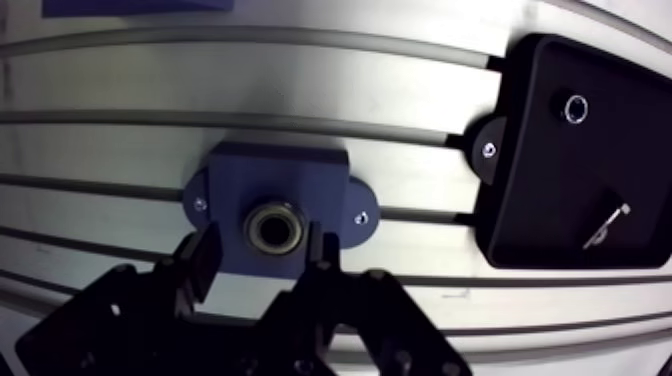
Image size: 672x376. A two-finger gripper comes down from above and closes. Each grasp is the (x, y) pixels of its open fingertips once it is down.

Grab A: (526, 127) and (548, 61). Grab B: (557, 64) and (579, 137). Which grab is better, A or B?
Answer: B

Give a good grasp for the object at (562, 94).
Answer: [[553, 136], [573, 73]]

